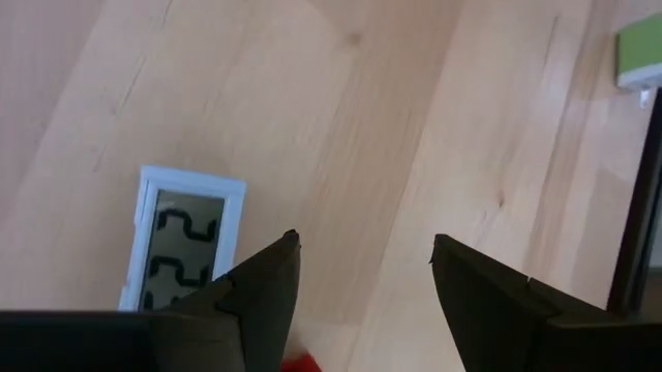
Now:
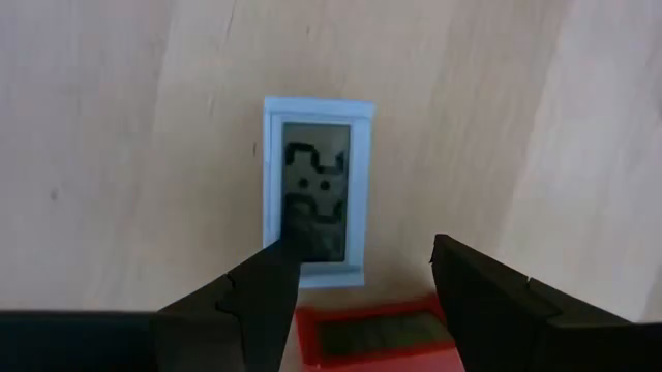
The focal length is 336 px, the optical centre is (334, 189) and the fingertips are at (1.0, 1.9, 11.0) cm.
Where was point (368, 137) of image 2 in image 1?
[240, 211]
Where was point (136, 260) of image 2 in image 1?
out of view
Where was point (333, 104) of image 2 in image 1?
[209, 179]
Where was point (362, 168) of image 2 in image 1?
[231, 238]
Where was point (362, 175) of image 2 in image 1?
[230, 244]
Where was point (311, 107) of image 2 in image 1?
[188, 180]
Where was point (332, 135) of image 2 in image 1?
[207, 206]
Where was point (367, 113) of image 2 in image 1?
[240, 190]
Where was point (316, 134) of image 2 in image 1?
[191, 203]
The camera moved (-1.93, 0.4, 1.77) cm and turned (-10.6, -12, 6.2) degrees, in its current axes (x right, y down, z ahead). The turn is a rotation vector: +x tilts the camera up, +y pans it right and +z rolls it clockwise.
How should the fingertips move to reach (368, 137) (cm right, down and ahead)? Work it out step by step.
Match in image 1: (240, 211)
Lens distortion: small
Without the rotation = (240, 211) rotated by (10.6, 12, -6.2) degrees = (312, 155)
Disparity in x = 312 - 368 = -56 px
Pixels from centre = 312 - 334 = -22 px
Depth = (focal length * move right - pixels from centre * move ahead) / disparity = (336 * (-1.93) - (-22) * 1.77) / (-56) = (-648.48 - (-38.94)) / (-56) = -609.54 / (-56) = 10.9 cm
Right of the camera = (x - centre x) * depth / focal length = (368 - 334) * 10.9 / 336 = 1.1 cm
Down from the camera = (y - centre y) * depth / focal length = (137 - 189) * 10.9 / 336 = -1.7 cm
Offset = (right, down, depth) - fingertips = (1.1, -1.7, 10.9) - (1.0, 1.9, 11.0) = (0.1, -3.6, -0.1) cm
Between the fingers? no
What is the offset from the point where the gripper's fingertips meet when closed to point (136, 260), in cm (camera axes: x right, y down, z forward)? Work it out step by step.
Match in image 1: out of view, so can't triangulate
Estimated depth ~ 11.3 cm
Right of the camera = (x - centre x) * depth / focal length = (136 - 334) * 11.3 / 336 = -6.7 cm
Down from the camera = (y - centre y) * depth / focal length = (260 - 189) * 11.3 / 336 = 2.4 cm
Offset = (right, down, depth) - fingertips = (-6.7, 2.4, 11.3) - (1.0, 1.9, 11.0) = (-7.7, 0.5, 0.3) cm
Between the fingers? no
